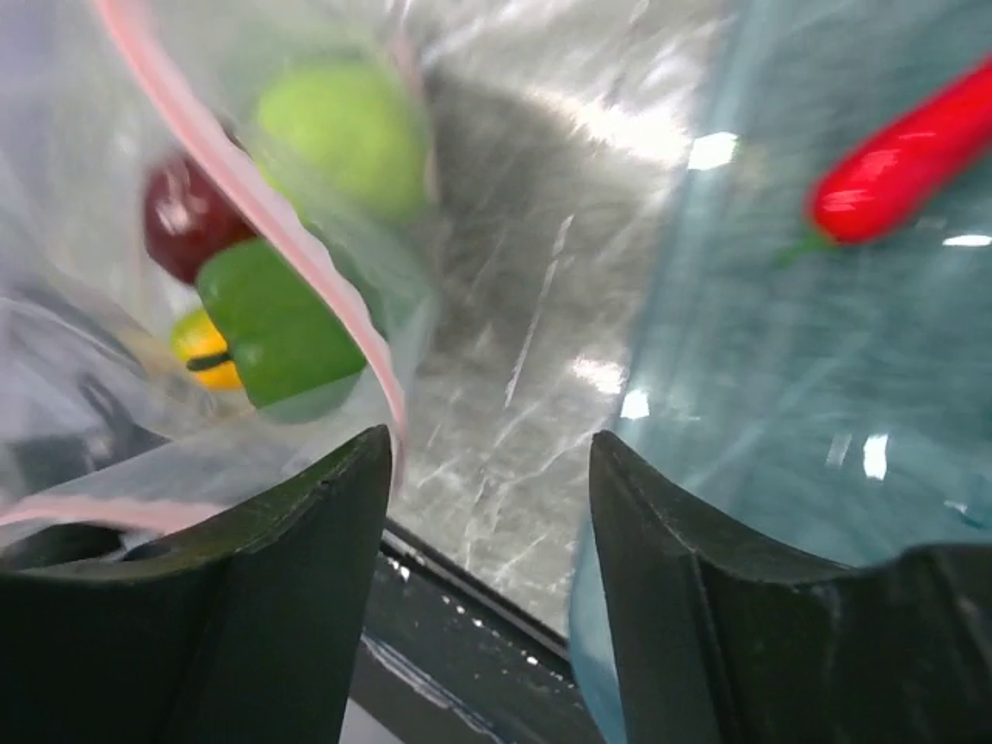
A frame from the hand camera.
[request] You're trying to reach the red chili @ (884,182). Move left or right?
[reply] Right, no doubt.
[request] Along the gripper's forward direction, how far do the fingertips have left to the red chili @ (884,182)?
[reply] 10.3 cm forward.
